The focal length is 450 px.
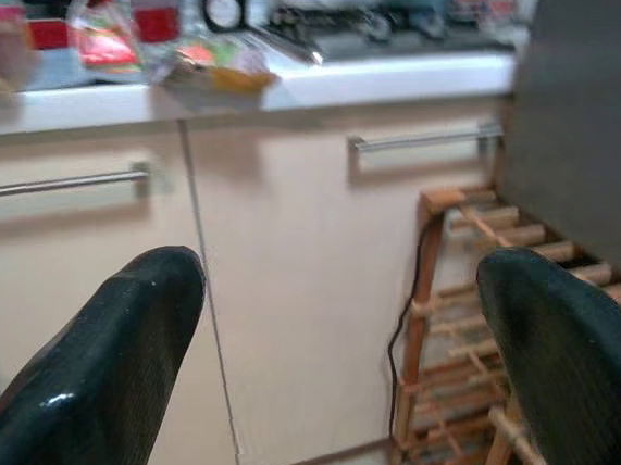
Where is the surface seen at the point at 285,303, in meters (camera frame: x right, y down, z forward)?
(-0.036, 0.102, 0.627)

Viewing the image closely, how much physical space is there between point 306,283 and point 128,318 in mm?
553

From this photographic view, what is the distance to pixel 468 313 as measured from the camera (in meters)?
0.678

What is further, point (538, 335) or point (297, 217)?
point (297, 217)

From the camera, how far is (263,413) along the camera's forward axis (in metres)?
0.741

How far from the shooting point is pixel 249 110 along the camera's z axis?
0.461 meters

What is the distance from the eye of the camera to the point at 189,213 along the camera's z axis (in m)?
0.518

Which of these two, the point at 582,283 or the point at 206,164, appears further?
the point at 206,164

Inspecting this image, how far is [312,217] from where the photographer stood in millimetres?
569

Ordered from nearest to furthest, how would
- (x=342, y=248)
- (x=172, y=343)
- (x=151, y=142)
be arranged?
(x=172, y=343) → (x=151, y=142) → (x=342, y=248)

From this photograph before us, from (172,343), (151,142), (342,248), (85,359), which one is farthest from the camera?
(342,248)

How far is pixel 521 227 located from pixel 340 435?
53.3cm

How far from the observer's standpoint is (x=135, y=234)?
0.511 metres

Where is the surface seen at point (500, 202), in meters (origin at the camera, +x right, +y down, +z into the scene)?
(0.247, -0.038, 0.571)

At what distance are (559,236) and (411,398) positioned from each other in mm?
433

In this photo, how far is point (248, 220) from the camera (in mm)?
545

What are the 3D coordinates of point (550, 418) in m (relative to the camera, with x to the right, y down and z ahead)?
(0.041, 0.032, 0.075)

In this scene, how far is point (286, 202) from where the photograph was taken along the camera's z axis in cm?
54.7

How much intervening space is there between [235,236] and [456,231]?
0.940ft

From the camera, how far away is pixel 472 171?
1.972ft

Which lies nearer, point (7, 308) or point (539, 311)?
point (539, 311)

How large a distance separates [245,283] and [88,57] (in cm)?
31.8

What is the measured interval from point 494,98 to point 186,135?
37.6cm
